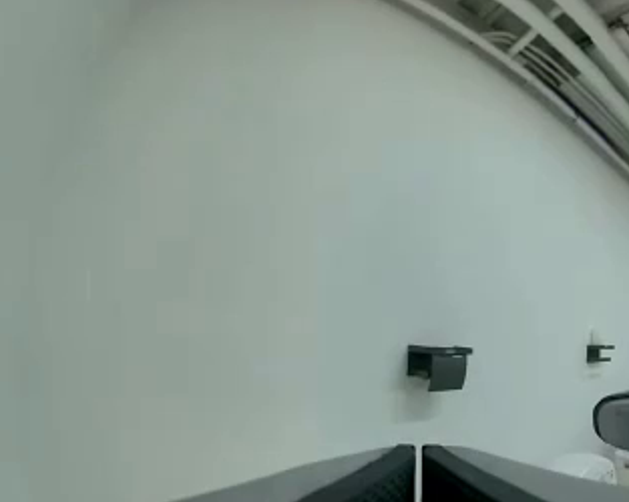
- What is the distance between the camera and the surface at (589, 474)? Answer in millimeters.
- Estimated at 567 millimeters.
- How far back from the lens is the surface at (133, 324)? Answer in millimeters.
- It's roughly 683 millimeters from the lens.
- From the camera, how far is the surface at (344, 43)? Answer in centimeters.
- Somewhere near 102.2 centimeters.
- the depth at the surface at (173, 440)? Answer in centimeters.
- That's 63.7 centimeters.
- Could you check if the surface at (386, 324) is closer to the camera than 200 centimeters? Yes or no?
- yes
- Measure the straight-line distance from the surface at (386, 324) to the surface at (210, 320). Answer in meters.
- roughly 0.466 meters
